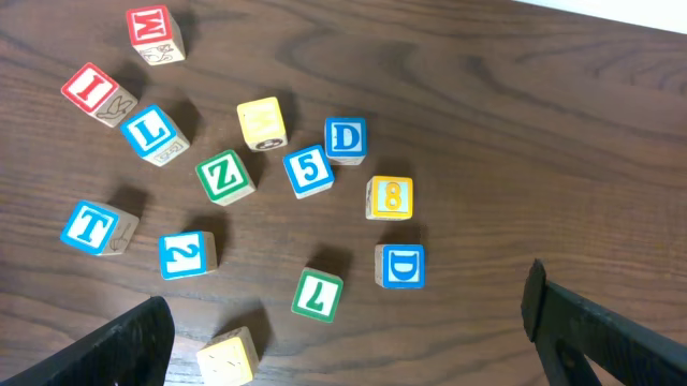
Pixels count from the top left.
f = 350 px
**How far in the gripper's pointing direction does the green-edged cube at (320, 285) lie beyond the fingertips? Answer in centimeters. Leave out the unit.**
12.4

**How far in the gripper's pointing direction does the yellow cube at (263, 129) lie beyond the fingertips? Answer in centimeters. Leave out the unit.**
18.2

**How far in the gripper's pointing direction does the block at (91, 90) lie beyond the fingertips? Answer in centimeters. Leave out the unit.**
18.4

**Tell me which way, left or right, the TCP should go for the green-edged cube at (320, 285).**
left

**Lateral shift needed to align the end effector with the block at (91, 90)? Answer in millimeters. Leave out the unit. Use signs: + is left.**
181

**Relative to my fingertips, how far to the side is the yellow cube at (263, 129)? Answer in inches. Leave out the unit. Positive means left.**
2.3

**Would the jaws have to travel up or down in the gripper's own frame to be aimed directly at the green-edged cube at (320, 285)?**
down

